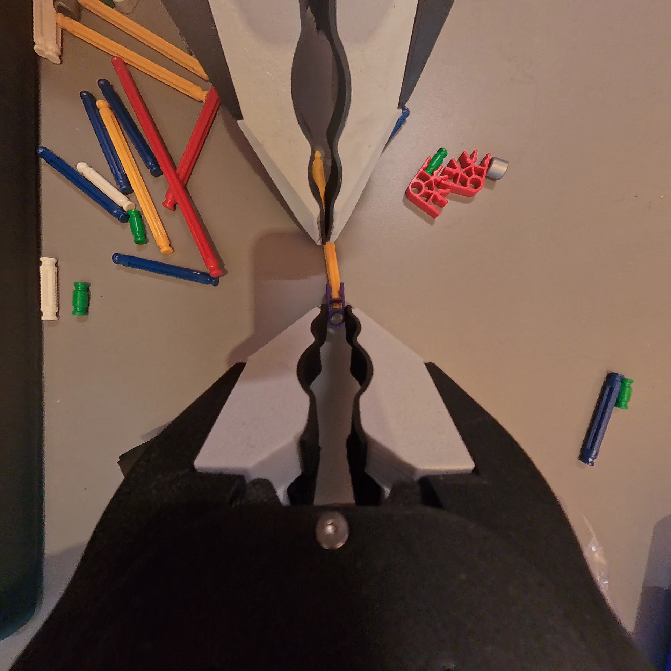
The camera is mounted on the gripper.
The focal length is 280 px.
Please verify whether the lens is less than 7.5 cm from the purple connector at (336, 307). Answer in JSON. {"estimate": false}
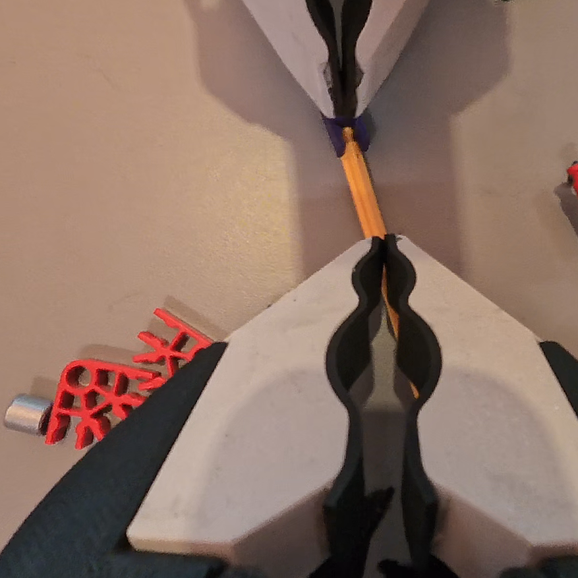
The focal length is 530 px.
Please verify whether the lens is less than 30 cm from the surface at (17, 391). Answer in JSON. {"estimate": true}
